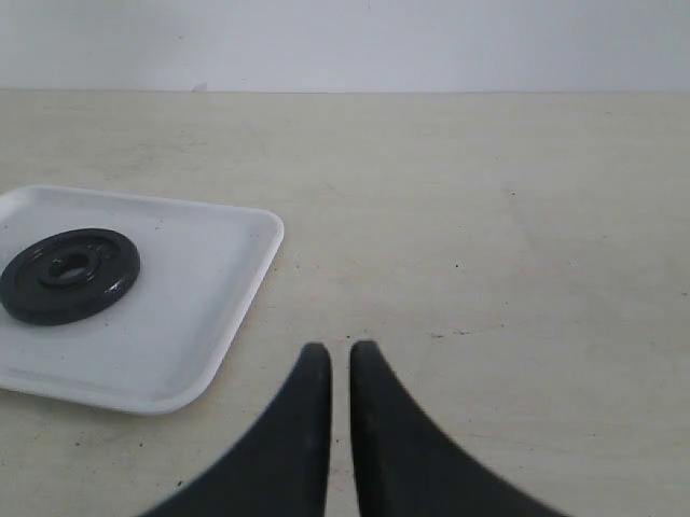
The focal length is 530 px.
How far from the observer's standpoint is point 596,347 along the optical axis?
332 millimetres

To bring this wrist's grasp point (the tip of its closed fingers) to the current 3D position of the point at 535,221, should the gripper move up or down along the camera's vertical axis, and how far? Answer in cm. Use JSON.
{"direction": "up", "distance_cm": 4.5}

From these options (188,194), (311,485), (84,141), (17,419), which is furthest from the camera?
(84,141)

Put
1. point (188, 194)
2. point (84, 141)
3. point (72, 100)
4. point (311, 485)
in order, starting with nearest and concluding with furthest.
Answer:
point (311, 485) < point (188, 194) < point (84, 141) < point (72, 100)

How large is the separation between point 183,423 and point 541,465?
0.190 m

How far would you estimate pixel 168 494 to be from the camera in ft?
0.868

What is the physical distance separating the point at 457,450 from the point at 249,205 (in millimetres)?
410

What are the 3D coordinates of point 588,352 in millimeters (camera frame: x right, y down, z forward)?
(150, 72, 328)

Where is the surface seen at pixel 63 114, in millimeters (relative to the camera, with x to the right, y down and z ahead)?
(-327, -141, 627)

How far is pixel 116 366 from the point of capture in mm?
328

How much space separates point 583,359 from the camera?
324mm

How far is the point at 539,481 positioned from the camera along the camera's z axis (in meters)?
0.266

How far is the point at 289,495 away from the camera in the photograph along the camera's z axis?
6.2cm

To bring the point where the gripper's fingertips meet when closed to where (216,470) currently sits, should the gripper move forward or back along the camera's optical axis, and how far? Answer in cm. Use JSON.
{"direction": "back", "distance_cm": 5.0}

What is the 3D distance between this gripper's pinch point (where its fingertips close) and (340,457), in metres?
0.182

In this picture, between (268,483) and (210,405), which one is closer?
(268,483)

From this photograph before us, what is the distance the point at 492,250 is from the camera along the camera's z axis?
0.409m

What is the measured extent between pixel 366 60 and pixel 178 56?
22.8 centimetres

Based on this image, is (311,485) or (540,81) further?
(540,81)

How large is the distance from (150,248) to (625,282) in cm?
35.4

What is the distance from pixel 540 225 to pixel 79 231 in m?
0.366

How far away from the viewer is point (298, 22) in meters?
0.611

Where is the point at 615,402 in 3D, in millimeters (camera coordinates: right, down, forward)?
(152, 93, 300)

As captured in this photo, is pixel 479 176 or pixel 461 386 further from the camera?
pixel 479 176

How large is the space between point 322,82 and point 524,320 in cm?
41.5

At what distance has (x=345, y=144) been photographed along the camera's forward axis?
555mm

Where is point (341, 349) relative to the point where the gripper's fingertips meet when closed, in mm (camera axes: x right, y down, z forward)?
(-3, 38, 215)
